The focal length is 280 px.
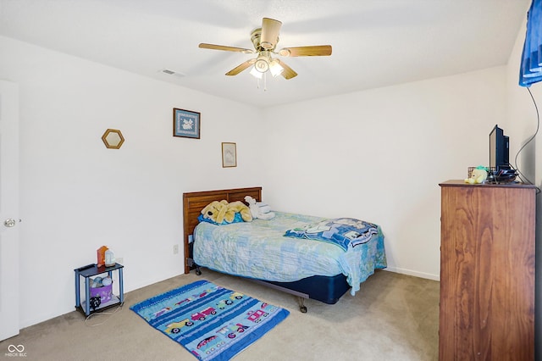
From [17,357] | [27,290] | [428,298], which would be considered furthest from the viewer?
[428,298]

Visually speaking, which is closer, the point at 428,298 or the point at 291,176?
the point at 428,298

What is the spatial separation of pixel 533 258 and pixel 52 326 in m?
3.55

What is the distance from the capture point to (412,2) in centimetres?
181

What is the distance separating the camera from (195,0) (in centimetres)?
178

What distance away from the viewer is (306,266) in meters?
2.58

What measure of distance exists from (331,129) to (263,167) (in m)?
1.42

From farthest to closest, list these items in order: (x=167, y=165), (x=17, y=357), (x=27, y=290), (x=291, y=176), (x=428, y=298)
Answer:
(x=291, y=176) > (x=167, y=165) > (x=428, y=298) > (x=27, y=290) > (x=17, y=357)

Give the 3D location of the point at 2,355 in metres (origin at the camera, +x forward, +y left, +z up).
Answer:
(2.00, 1.96, -1.27)

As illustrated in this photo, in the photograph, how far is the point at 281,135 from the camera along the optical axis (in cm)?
468

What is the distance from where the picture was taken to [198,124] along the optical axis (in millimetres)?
3807

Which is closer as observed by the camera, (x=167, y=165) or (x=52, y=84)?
(x=52, y=84)

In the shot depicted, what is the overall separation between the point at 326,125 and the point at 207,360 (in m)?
3.31

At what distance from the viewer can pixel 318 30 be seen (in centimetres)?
216

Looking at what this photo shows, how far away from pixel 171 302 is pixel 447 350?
2365 mm

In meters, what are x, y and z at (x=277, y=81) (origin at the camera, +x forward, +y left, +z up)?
(3.46, -0.08, 1.24)

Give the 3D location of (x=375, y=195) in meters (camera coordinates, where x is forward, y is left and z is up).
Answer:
(3.72, -1.41, -0.20)

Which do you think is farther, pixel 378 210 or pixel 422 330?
pixel 378 210

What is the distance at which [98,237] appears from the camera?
112 inches

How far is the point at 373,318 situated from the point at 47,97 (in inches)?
141

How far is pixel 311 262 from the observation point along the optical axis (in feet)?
8.37

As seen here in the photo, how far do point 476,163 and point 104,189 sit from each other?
4.05 meters

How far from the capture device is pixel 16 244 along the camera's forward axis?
226cm
